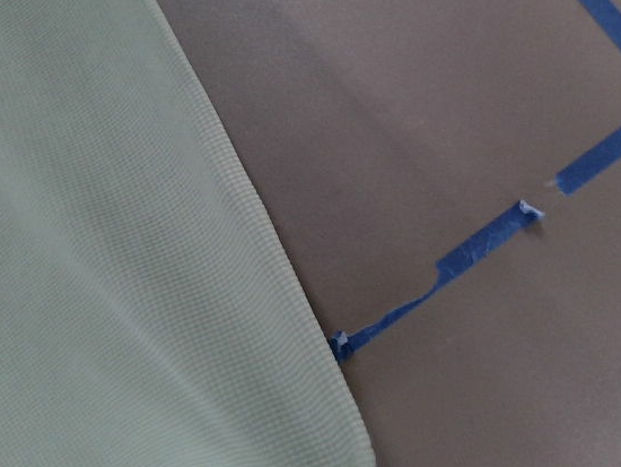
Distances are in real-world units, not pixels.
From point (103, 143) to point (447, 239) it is 15.3 cm.
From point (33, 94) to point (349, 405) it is 19.3 cm.
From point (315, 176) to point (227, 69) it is 6.3 cm.
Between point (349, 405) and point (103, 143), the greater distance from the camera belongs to point (103, 143).
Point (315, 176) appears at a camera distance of 22.6 cm.
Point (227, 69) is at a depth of 23.3 cm.
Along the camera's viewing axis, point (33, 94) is 23.7 cm out.
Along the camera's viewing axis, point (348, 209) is 22.3 cm out.
